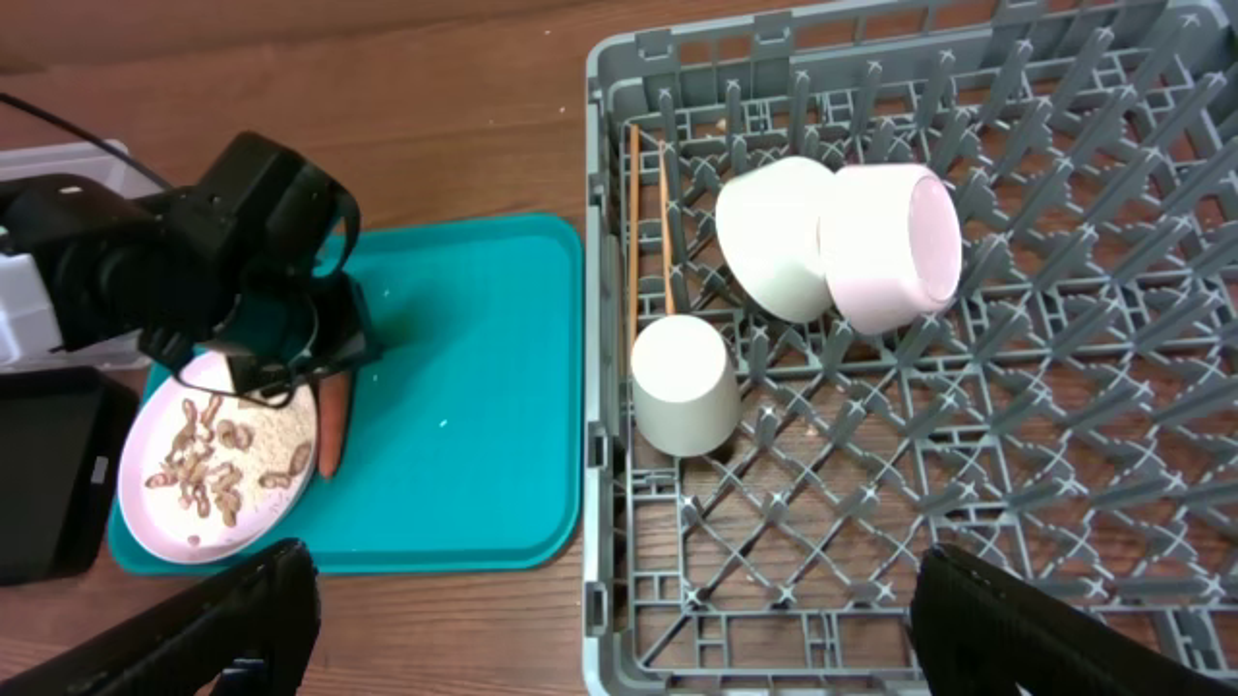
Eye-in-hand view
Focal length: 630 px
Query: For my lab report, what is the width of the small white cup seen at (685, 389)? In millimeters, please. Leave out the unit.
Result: 62
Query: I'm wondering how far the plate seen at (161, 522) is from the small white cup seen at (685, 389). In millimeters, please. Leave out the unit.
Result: 473
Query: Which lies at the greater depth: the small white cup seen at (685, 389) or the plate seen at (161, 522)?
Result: plate
